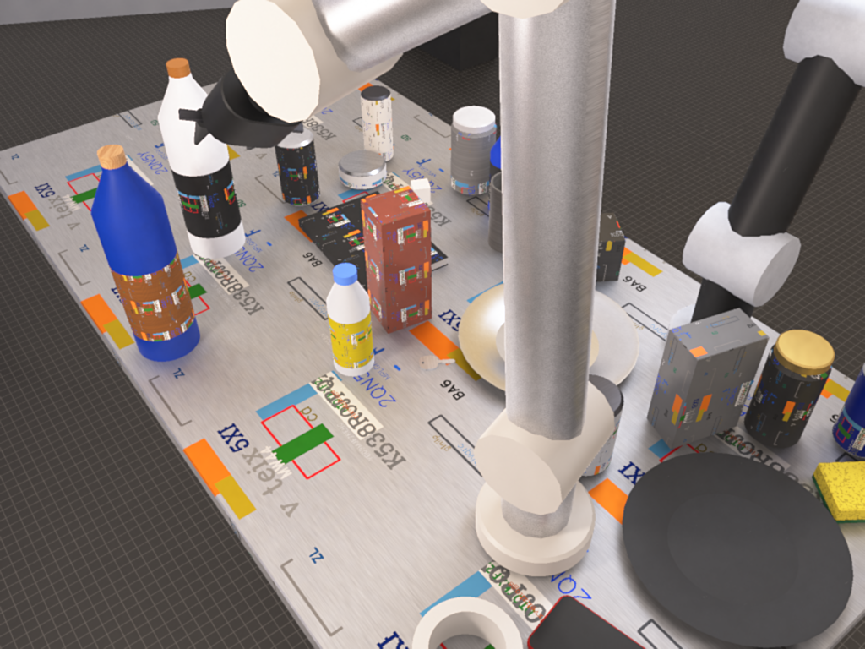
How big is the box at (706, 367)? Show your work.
True span ≈ 18.0 cm
Opposite edges: (677, 446), (727, 312)
Span in the image = √((727 - 677)² + (446 - 312)²) = 143 px
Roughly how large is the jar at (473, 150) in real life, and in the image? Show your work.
True span ≈ 14.9 cm
Opposite edges: (472, 194), (474, 107)
Span in the image = √((474 - 472)² + (194 - 107)²) = 87 px
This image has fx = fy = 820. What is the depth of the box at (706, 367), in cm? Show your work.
Distance from the camera = focal length × true span / span in the image = 820 × 18.0 / 143 = 103.2 cm
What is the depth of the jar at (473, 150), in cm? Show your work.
Distance from the camera = focal length × true span / span in the image = 820 × 14.9 / 87 = 140.4 cm
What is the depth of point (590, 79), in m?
0.562
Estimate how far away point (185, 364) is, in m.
1.149
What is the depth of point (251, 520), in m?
0.960
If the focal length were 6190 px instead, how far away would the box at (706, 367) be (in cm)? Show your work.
Distance from the camera = focal length × true span / span in the image = 6190 × 18.0 / 143 = 779.2 cm
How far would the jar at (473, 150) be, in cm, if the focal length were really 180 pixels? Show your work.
Distance from the camera = focal length × true span / span in the image = 180 × 14.9 / 87 = 30.8 cm
